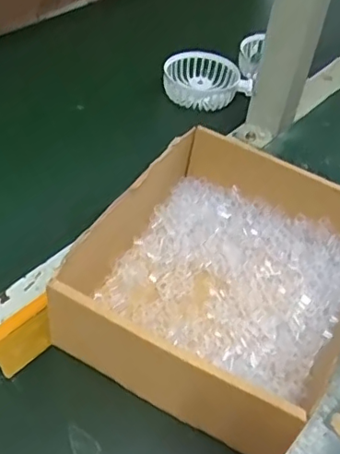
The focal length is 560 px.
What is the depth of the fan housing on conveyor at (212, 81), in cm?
66.8
